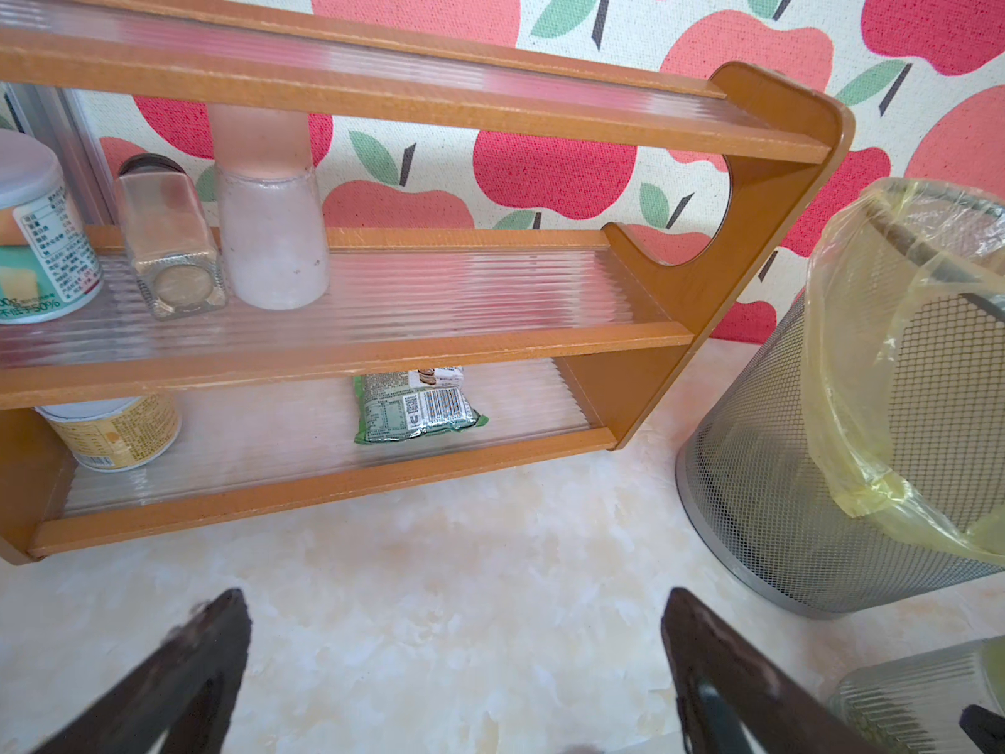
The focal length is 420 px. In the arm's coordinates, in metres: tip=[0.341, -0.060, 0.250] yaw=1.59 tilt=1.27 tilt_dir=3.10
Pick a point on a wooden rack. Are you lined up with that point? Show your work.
Wooden rack: at (613, 318)
Where the gripper would land, going straight down: (387, 749)
Offset right in the picture ≈ 0.143 m
Offset up in the picture ≈ 0.234 m
Picture right, in the arm's axes = (cos(yaw), sin(yaw)) = (cos(1.59), sin(1.59)) = (-0.019, 1.000)
Picture up, in the arm's axes = (-sin(yaw), cos(yaw)) = (-1.000, -0.019)
Move = offset right · picture right + offset up · picture up = 0.143 · (-0.019, 1.000) + 0.234 · (-1.000, -0.019) = (-0.237, 0.139) m
New position = tip + move = (0.341, -0.060) + (-0.237, 0.139) = (0.104, 0.079) m
Length of the move = √((-0.237)² + 0.139²) = 0.275 m
Lined up (within 0.02 m)? 0.275 ≥ 0.02, so no
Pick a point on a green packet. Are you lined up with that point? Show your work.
Green packet: at (412, 404)
Where the gripper would land, going straight down: (387, 749)
Offset right in the picture ≈ -0.006 m, ignoring height (the point only appears right of the landing spot because of the viewpoint)
Offset up in the picture ≈ 0.222 m
Picture right, in the arm's axes = (cos(yaw), sin(yaw)) = (cos(1.59), sin(1.59)) = (-0.019, 1.000)
Picture up, in the arm's axes = (-sin(yaw), cos(yaw)) = (-1.000, -0.019)
Move = offset right · picture right + offset up · picture up = -0.006 · (-0.019, 1.000) + 0.222 · (-1.000, -0.019) = (-0.222, -0.010) m
New position = tip + move = (0.341, -0.060) + (-0.222, -0.010) = (0.119, -0.070) m
Length of the move = √((-0.222)² + (-0.010)²) = 0.222 m
Lined up (within 0.02 m)? 0.222 ≥ 0.02, so no
